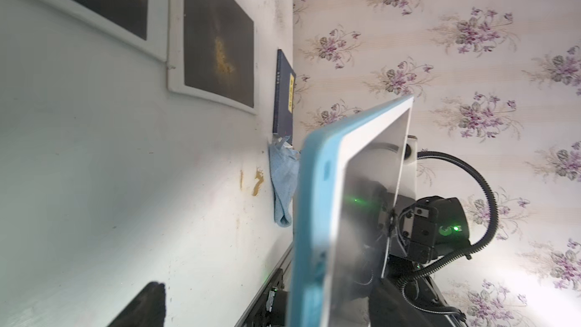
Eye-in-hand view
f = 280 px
**Estimate how far the tablet sits to the left or right of the gripper tips. Answer in centimetres. Round it.**
3cm to the right.

**Where does the tablet lie vertically with respect to the gripper's line of approach, according to the wrist camera in centimetres? Round it.**
4cm up.

